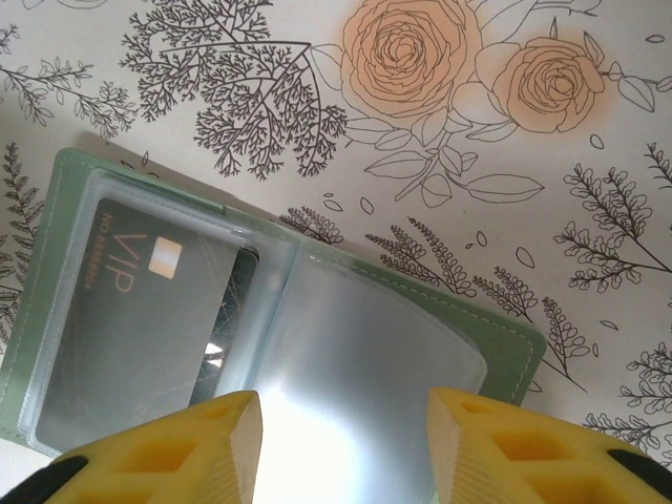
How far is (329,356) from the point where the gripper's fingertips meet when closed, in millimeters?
27

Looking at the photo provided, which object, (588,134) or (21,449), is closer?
(588,134)

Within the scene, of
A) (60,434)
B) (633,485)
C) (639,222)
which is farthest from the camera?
(60,434)

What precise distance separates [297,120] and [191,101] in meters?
0.036

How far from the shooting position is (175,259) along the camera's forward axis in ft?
0.402

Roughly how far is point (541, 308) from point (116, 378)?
0.132 metres

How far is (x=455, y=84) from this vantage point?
0.117 meters

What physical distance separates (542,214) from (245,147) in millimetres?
91

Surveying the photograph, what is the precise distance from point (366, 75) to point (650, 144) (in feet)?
0.264

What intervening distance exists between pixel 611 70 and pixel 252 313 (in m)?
0.121

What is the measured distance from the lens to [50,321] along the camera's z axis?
141 mm

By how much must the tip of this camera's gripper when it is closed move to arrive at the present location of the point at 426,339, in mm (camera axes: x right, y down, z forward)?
(24, -10, 24)

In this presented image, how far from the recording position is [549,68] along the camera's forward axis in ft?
0.371

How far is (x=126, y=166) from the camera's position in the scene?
0.444 ft

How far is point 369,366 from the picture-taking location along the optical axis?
0.389 ft

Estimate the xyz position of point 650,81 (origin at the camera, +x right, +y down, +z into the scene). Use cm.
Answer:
(8.4, -4.6, 10.9)

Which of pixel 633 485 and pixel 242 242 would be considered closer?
pixel 633 485

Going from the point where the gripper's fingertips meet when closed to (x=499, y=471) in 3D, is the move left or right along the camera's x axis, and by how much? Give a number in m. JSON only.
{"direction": "right", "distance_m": 0.022}

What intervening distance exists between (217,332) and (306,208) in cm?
4.6

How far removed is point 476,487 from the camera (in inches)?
2.50

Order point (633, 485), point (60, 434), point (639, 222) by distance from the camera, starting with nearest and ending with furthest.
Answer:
point (633, 485) → point (639, 222) → point (60, 434)

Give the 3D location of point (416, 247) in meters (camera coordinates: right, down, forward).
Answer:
(0.023, -0.001, 0.121)

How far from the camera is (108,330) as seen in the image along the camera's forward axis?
129 millimetres

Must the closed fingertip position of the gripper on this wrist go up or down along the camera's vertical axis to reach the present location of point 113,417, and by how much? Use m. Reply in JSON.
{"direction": "down", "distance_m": 0.018}

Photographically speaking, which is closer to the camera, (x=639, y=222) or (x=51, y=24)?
(x=639, y=222)

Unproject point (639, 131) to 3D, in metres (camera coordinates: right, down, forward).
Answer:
(0.082, -0.033, 0.110)

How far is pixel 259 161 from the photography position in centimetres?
12.8
